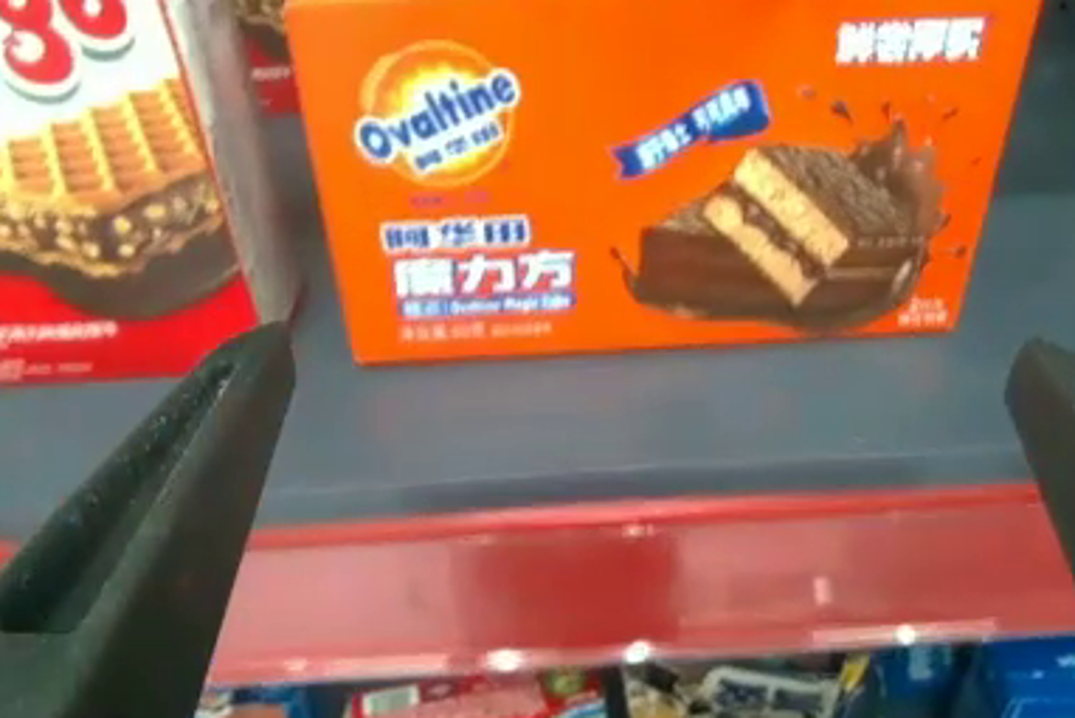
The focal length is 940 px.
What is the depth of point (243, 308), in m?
0.24
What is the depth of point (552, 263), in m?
0.23
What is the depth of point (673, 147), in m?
0.21
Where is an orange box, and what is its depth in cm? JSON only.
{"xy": [654, 139], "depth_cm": 21.2}
